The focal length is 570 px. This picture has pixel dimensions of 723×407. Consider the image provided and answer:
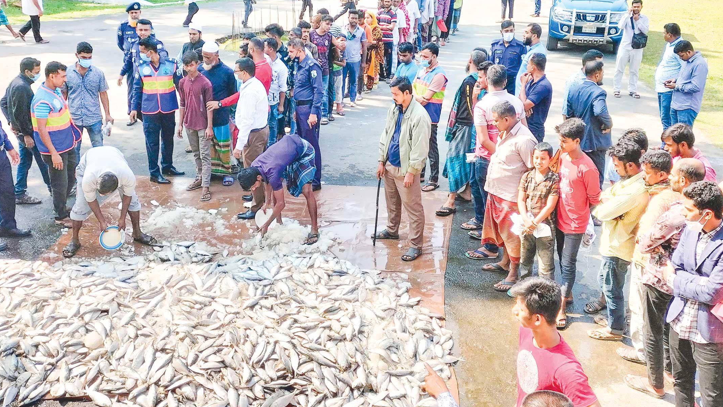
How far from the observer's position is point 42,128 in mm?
7086

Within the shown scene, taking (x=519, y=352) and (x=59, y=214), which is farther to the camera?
(x=59, y=214)

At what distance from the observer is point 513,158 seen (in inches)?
235

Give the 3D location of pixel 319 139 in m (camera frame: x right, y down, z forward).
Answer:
(-0.79, -1.18, 10.54)

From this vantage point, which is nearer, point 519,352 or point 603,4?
point 519,352

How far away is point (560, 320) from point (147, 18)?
62.2 feet

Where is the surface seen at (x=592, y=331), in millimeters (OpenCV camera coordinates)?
(2220, 1225, 5442)

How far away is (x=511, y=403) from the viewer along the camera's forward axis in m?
4.62

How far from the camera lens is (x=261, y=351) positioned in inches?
188

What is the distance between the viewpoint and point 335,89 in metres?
11.8

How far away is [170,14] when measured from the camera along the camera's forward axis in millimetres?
21343

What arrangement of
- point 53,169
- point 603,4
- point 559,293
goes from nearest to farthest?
point 559,293
point 53,169
point 603,4

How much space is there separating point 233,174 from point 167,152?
1.09 metres

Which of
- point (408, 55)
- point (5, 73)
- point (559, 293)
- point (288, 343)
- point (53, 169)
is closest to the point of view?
point (559, 293)

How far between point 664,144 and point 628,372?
2241 millimetres

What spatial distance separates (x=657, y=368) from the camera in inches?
182

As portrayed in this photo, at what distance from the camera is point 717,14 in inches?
903

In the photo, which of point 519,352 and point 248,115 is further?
point 248,115

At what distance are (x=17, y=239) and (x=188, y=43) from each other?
4.24 meters

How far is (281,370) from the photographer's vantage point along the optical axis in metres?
4.72

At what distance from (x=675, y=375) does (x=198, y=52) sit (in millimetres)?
7997

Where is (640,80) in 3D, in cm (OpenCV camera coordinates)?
(718, -315, 1455)

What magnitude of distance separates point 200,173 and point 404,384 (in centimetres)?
537
